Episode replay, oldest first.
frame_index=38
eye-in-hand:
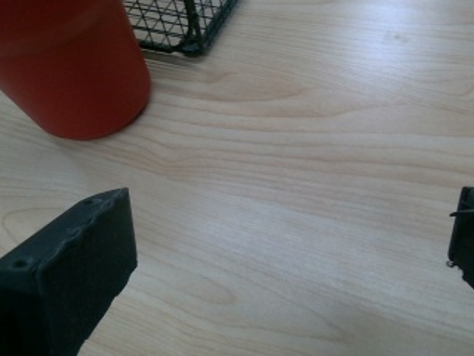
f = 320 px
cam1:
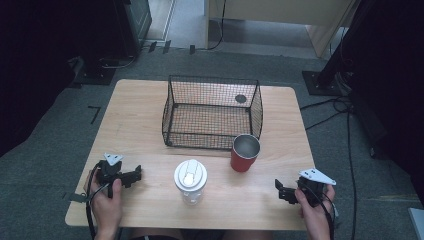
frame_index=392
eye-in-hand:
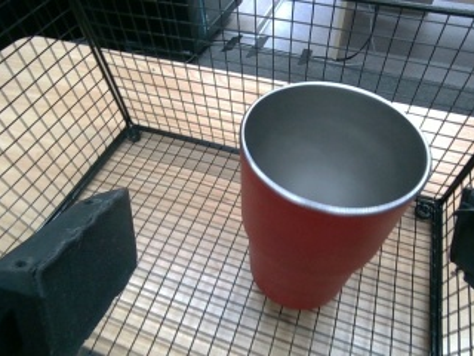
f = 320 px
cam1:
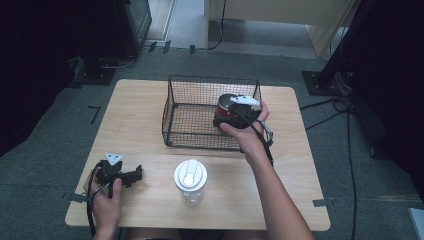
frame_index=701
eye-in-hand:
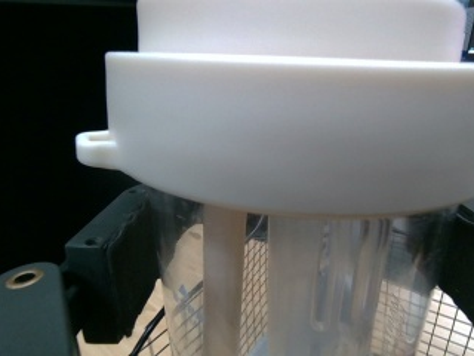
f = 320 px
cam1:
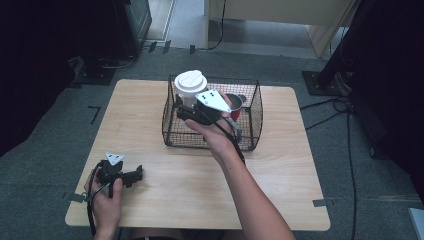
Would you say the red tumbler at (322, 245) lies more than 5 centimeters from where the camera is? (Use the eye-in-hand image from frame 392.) Yes
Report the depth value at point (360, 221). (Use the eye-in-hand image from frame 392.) 11.8 centimeters from the camera.
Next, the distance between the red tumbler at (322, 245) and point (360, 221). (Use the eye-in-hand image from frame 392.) I get 2.1 centimeters.
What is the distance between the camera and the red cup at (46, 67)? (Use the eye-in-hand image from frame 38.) I'd estimate 14.4 centimeters.
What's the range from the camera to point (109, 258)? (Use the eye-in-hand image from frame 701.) Approximately 6.8 centimeters.
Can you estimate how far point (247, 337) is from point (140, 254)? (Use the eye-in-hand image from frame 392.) Estimated: 10.9 centimeters.
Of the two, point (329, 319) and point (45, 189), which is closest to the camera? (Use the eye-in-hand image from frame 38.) Point (329, 319) is closer to the camera.
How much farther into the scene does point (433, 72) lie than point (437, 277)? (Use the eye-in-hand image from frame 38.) Point (433, 72) is farther by 6.2 centimeters.
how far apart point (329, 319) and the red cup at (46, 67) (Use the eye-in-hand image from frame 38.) Around 16.0 centimeters, point to point.
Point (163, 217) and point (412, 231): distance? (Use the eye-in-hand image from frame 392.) That's roughly 21.5 centimeters.
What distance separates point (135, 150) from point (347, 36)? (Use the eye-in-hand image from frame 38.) It comes to 16.1 centimeters.
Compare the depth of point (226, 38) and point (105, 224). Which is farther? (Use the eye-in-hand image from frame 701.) The farther one is point (105, 224).
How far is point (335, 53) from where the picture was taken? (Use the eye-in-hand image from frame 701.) Depth: 5.1 centimeters.
